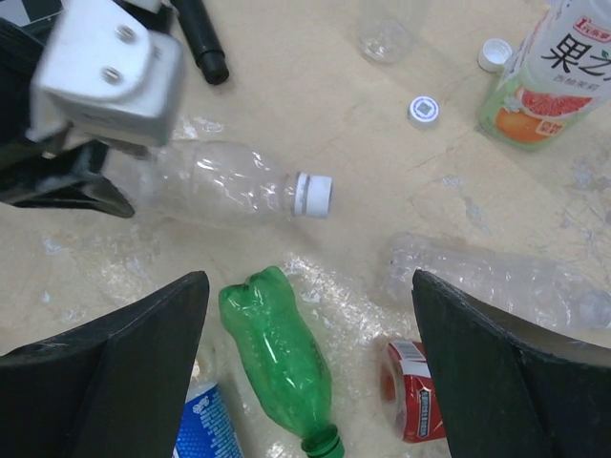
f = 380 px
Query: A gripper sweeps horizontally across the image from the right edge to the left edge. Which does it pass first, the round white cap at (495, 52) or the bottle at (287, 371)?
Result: The round white cap
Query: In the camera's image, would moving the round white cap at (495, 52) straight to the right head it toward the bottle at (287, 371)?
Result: No
